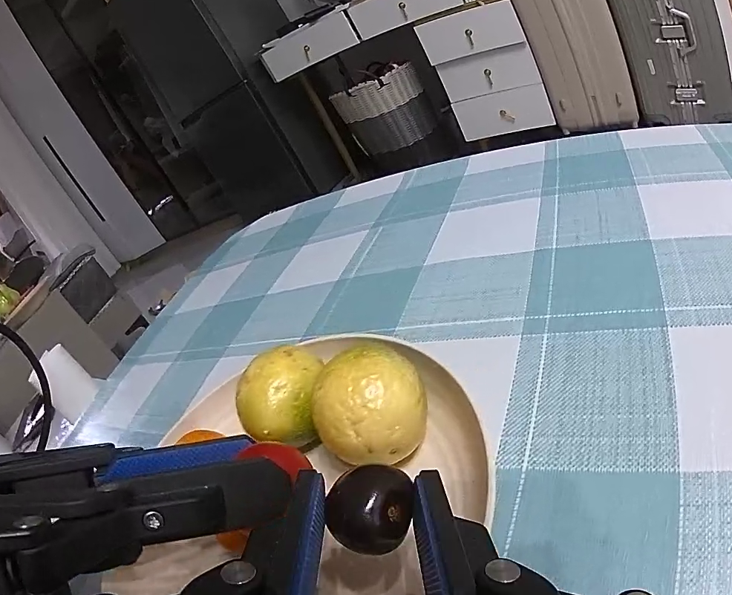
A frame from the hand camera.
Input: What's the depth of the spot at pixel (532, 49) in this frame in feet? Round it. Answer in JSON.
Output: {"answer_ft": 4}
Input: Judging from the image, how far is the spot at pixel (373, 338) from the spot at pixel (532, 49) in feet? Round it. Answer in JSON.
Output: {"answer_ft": 5}
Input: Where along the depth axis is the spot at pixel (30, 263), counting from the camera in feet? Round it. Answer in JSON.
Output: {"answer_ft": 5}
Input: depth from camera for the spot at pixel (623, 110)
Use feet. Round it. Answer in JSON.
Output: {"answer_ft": 4}
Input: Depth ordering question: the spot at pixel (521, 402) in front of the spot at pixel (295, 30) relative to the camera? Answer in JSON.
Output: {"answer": true}
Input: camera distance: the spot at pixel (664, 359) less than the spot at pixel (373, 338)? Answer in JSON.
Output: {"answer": true}
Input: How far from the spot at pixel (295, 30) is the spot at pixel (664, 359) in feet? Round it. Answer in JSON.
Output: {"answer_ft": 6}
